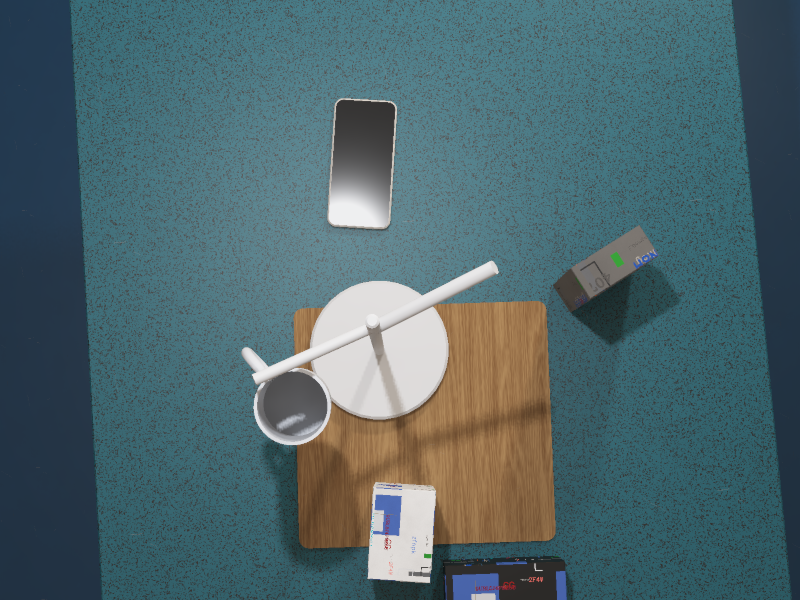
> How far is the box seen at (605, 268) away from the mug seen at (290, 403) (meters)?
Looks like 0.36 m.
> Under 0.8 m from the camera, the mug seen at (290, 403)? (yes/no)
no
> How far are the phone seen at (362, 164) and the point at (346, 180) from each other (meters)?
Looks like 0.03 m.
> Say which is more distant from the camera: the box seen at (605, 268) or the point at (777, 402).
The point at (777, 402) is more distant.
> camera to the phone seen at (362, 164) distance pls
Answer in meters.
Roughly 1.64 m from the viewpoint.
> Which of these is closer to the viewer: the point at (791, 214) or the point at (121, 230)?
The point at (121, 230) is in front.
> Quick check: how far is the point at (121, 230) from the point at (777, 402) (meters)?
~1.34 m
